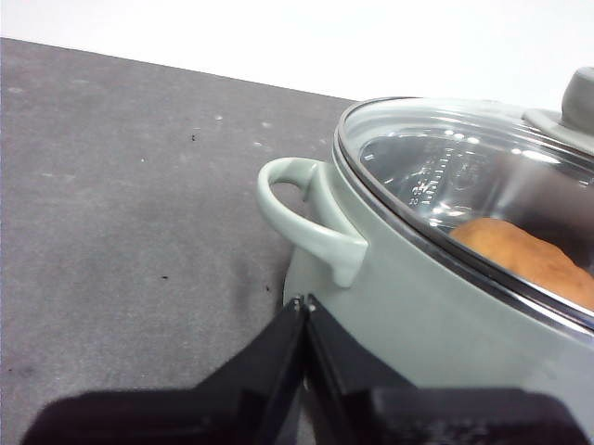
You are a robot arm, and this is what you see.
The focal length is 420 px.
Is the lid at (x=496, y=190) most distant from the left or right edge of the photo?
left
Suppose the orange-brown potato at (x=531, y=257) gets nudged to the left in the picture; would it end up more centred?
yes
Would the NumPy slice img[:, :img.shape[1] // 2] include the lid at (x=496, y=190)?
no
